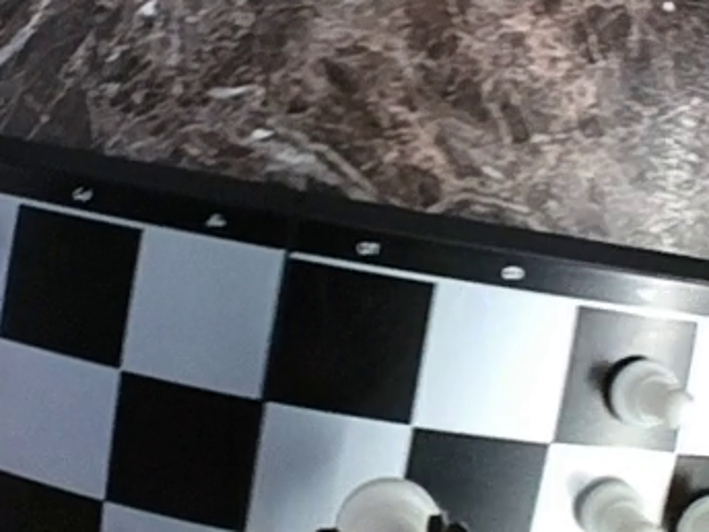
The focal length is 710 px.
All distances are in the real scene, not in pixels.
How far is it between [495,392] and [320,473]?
4.2cm

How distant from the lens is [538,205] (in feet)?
0.55

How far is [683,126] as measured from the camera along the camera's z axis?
167mm

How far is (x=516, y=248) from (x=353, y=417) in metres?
0.05

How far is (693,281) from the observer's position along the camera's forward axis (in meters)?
0.15

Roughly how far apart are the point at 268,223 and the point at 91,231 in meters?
0.04

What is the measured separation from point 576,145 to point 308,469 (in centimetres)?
9.9

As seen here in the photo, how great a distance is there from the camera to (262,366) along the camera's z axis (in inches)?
5.93

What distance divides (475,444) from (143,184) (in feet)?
0.30

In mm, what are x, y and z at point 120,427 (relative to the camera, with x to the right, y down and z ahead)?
(-52, 37, 151)

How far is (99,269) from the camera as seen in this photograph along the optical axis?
150 millimetres

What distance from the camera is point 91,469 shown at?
150 millimetres

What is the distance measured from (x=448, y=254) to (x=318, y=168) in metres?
0.04

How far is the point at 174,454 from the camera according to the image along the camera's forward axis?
5.93 inches

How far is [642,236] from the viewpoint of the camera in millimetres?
167

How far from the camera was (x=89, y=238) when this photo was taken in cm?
15.0

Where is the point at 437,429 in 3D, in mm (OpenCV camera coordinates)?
(18, 36, 151)

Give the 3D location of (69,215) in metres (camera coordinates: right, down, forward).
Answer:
(-0.064, -0.010, 0.150)
